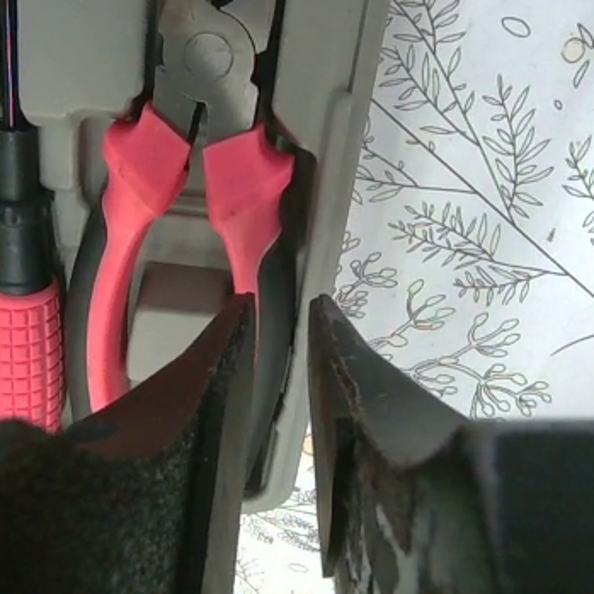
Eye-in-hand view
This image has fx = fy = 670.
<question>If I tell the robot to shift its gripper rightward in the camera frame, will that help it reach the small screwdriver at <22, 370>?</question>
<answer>no</answer>
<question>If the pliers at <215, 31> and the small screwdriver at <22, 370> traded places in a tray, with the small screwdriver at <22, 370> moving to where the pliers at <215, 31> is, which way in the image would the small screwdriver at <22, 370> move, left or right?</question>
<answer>right</answer>
